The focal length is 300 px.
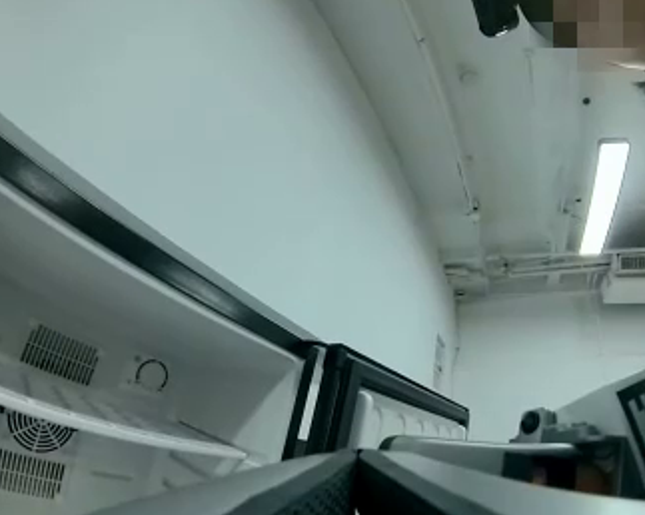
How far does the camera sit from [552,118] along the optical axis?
5.807ft

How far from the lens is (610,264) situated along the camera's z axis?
229.3cm

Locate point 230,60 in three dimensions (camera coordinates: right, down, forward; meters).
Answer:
(-0.332, -0.708, 1.004)

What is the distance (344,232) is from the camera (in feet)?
4.95

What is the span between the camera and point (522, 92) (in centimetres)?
172.5

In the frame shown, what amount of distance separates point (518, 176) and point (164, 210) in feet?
8.28

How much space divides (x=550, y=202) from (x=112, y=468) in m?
3.09

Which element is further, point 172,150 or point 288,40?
point 288,40

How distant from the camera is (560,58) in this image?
145.8cm

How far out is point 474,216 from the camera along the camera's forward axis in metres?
2.24

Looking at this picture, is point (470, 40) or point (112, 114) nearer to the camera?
point (112, 114)

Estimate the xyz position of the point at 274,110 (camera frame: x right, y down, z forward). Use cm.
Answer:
(-19.5, -58.9, 118.1)

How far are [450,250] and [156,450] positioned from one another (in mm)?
3025

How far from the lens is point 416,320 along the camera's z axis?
7.324 feet

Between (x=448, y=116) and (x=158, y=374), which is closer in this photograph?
(x=158, y=374)

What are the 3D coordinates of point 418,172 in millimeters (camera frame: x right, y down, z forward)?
(746, -688, 2325)

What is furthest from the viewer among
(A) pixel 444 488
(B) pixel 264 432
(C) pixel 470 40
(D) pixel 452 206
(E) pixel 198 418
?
(D) pixel 452 206

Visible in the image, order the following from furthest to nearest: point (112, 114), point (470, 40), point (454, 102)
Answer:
point (454, 102)
point (470, 40)
point (112, 114)

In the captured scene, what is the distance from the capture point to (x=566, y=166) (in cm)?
197.8

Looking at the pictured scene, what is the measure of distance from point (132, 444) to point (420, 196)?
2.55m

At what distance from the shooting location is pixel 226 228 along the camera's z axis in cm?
93.9

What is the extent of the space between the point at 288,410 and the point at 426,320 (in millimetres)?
2346

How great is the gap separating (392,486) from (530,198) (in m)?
2.91
